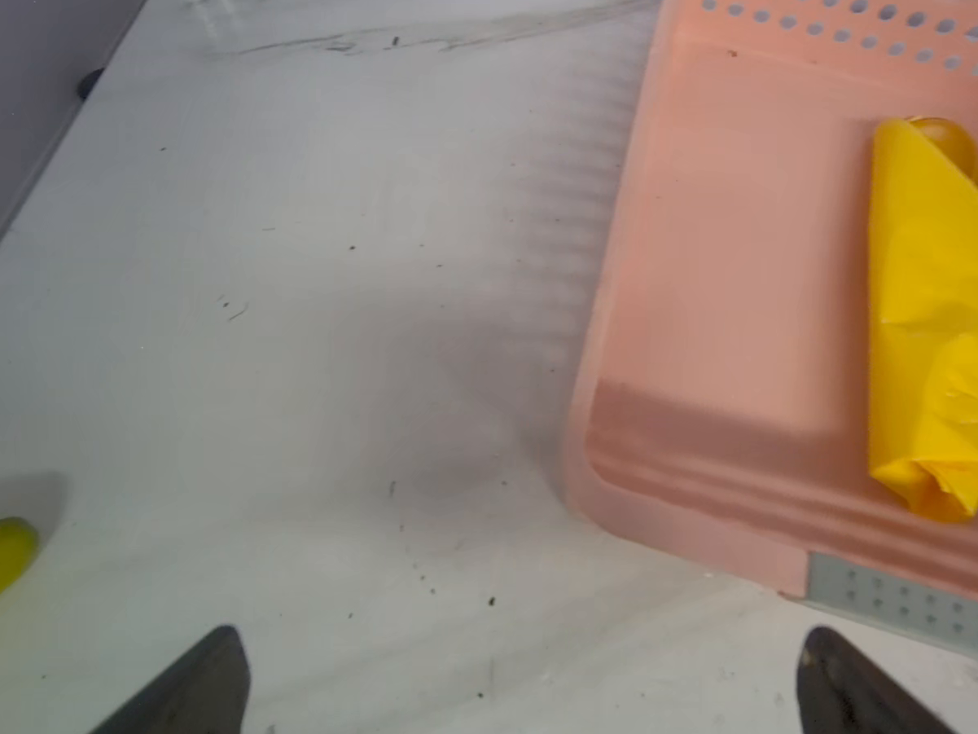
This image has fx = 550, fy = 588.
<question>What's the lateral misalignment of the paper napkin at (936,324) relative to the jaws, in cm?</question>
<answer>right 16.9 cm</answer>
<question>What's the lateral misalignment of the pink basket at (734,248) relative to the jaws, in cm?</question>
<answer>right 10.4 cm</answer>
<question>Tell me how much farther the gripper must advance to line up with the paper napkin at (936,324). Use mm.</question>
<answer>140 mm</answer>
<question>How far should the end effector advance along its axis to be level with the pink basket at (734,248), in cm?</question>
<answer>19.6 cm</answer>
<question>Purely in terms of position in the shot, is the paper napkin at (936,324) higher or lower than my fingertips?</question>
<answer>higher</answer>
